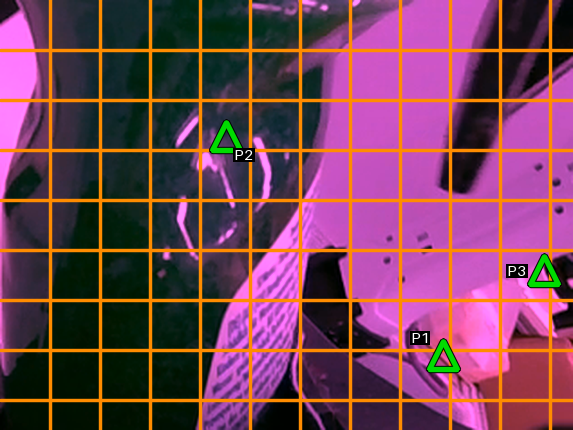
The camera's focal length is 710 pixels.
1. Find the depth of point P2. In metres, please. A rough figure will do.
0.06 m.
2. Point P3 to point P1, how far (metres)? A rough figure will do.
Roughly 0.61 m.
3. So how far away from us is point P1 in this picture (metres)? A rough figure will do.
I'd estimate 0.99 m.
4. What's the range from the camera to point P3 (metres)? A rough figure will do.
The camera is 1.51 m from point P3.
